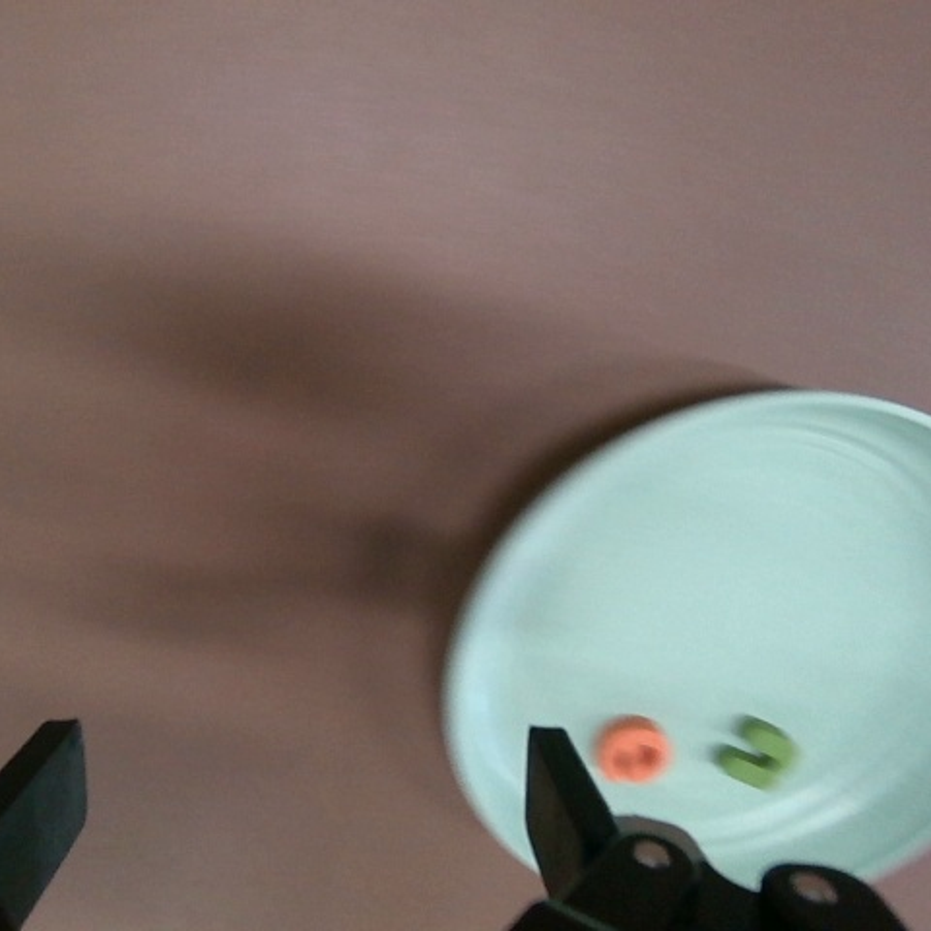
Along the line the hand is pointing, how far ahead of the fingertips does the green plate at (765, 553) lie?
9.0 centimetres or so.
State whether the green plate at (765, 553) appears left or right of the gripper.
The green plate at (765, 553)? right.
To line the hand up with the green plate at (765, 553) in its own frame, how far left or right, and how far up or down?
Move the gripper 14.8 centimetres to the right and 2.0 centimetres up.
